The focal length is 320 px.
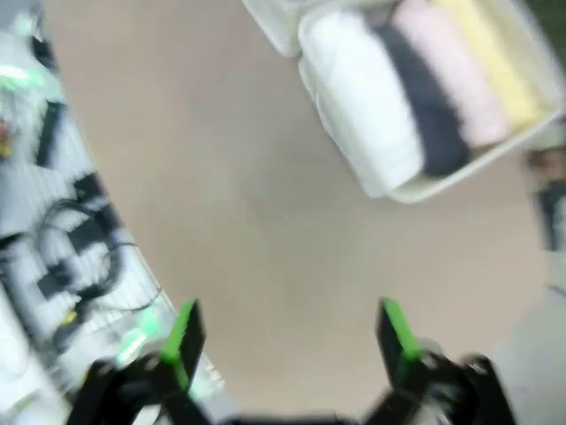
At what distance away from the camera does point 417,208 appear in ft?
1.40

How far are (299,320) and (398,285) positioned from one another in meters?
0.15

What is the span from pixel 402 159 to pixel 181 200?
29.5 cm

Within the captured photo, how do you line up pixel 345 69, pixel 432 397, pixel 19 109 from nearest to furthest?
pixel 432 397 < pixel 345 69 < pixel 19 109

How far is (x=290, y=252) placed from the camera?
442mm

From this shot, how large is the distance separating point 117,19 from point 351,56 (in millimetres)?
379

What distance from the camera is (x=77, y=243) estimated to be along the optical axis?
0.59 m

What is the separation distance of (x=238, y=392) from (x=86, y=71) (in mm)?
586

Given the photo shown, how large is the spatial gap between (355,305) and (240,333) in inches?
7.07

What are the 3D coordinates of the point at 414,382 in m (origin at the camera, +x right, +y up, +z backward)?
(0.039, -0.049, -0.082)

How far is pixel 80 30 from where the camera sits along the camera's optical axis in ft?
1.29

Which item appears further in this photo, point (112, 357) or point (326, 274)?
point (112, 357)

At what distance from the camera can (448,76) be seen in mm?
321

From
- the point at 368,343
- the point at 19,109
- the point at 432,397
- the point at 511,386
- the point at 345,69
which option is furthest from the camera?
the point at 511,386

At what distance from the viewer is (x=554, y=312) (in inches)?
55.91

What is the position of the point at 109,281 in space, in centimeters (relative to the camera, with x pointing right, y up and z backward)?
(-37.0, -12.9, -60.3)

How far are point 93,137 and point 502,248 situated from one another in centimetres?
67.0

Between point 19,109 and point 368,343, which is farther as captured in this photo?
point 19,109

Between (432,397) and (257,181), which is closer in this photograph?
(432,397)

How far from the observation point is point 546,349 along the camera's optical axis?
1464mm

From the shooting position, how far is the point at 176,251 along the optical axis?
44.8cm

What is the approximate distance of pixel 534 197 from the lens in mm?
417

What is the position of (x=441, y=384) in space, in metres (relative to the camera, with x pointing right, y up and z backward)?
(0.048, -0.050, -0.081)
